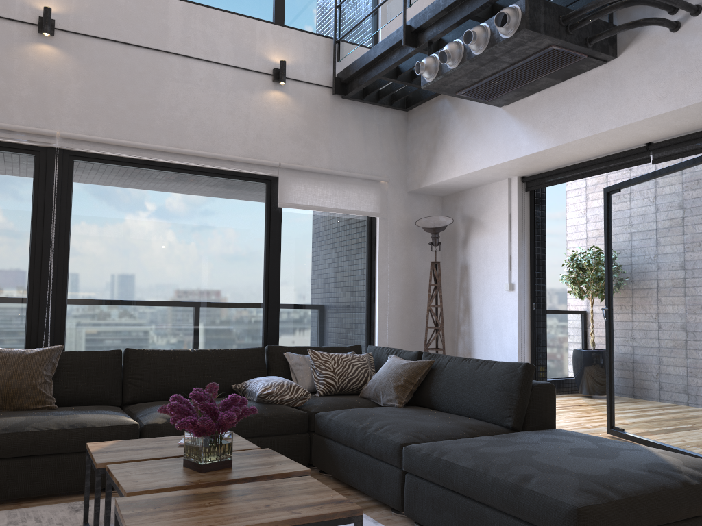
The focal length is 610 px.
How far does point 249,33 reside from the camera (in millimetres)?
4888

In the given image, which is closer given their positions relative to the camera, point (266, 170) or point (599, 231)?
point (266, 170)

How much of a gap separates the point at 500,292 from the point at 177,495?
3563 mm

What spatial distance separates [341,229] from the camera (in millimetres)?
5279

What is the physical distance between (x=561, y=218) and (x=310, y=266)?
131 feet

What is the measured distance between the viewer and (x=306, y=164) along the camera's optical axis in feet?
16.6

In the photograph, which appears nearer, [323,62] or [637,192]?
[637,192]

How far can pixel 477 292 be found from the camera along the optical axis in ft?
17.1

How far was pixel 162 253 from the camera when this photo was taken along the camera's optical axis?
4551mm

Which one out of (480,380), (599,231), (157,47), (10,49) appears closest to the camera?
(480,380)

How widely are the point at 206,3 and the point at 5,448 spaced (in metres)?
3.56

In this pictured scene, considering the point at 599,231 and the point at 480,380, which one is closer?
the point at 480,380

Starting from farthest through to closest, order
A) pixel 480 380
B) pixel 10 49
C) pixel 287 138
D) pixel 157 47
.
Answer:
pixel 287 138 > pixel 157 47 > pixel 10 49 > pixel 480 380

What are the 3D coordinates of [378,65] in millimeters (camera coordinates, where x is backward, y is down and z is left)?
(-4717, -1607, -215)

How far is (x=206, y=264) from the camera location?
185 inches

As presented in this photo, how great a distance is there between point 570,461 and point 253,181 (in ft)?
11.1

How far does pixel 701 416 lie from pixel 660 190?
5.36 feet

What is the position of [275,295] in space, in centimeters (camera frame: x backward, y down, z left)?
(-492, 19, 61)

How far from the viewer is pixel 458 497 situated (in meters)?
2.40

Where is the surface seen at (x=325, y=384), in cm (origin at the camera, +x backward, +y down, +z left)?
(-406, 75, 17)

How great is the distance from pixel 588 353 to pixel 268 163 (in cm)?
468

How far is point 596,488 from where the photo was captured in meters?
2.03

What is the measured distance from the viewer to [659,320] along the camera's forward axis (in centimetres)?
446
